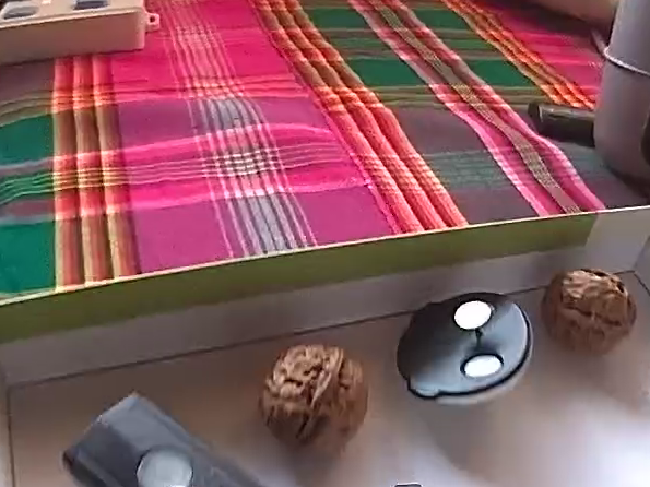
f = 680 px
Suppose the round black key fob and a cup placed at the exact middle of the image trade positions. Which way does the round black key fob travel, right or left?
Left
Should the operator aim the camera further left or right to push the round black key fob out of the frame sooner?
Left
